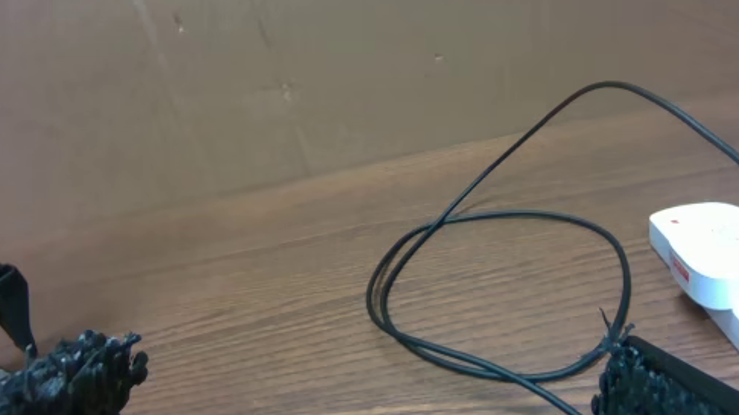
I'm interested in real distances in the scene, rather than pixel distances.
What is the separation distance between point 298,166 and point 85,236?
317 mm

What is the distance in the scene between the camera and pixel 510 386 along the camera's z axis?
0.300m

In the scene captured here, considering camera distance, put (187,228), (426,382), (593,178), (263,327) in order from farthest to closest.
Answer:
(187,228) → (593,178) → (263,327) → (426,382)

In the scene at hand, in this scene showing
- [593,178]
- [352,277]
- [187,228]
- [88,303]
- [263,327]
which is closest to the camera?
[263,327]

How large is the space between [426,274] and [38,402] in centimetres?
35.7

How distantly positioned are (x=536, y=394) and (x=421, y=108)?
0.395m

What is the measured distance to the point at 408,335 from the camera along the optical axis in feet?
1.183

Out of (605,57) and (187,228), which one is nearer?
(605,57)

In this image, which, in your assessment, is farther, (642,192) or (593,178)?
(593,178)

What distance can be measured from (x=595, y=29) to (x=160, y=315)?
55.3 cm

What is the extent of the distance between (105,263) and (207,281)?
0.184m

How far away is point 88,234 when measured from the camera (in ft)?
2.271

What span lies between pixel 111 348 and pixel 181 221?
58.7 centimetres

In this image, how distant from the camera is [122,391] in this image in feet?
0.314

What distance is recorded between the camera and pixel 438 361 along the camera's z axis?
33.0cm

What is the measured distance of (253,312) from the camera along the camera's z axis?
434mm

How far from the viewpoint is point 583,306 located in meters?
0.339

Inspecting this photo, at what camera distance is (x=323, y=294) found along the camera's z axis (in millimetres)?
429

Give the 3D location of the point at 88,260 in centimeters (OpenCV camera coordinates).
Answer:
(-34.9, 6.6, 61.7)

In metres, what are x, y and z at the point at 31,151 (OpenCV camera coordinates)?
(-0.472, -0.079, 0.682)

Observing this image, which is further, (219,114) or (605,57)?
(219,114)

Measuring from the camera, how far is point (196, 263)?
0.534 meters

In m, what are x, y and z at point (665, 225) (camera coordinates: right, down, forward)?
(0.205, 0.013, 0.340)
